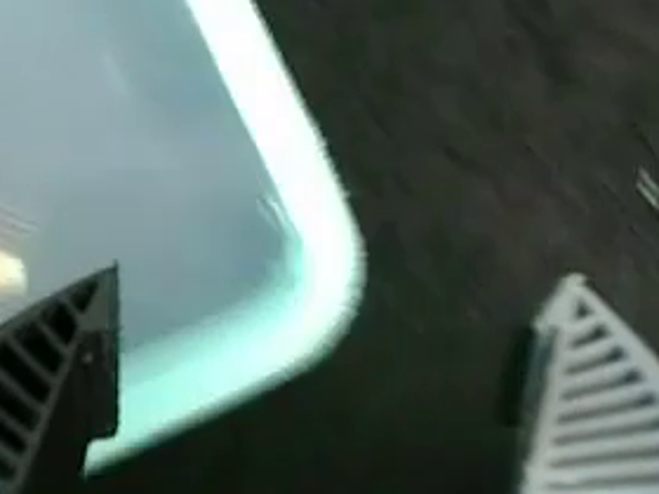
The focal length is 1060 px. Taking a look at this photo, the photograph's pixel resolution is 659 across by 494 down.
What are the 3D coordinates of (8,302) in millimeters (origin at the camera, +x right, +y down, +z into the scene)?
(-67, 12, 220)

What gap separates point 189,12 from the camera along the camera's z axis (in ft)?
0.752

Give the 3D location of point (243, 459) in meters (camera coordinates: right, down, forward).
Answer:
(-0.018, 0.045, 0.230)

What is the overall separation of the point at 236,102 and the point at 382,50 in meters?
0.034

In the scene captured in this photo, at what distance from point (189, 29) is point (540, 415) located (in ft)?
0.481

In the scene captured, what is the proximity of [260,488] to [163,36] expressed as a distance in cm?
10.0

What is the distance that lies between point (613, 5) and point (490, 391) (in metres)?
0.086

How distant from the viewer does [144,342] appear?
0.230 metres

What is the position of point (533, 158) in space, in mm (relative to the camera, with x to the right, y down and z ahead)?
(43, -19, 231)

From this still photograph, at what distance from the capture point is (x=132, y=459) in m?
0.229

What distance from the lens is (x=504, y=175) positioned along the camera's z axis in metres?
0.231

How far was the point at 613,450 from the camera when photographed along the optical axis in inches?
4.01

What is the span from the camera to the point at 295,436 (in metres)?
0.230

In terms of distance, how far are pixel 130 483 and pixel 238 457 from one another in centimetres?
2.4

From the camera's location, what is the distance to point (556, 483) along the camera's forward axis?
0.322 feet

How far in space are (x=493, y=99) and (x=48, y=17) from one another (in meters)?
0.101

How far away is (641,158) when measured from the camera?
0.761 ft

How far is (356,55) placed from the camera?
23.1cm
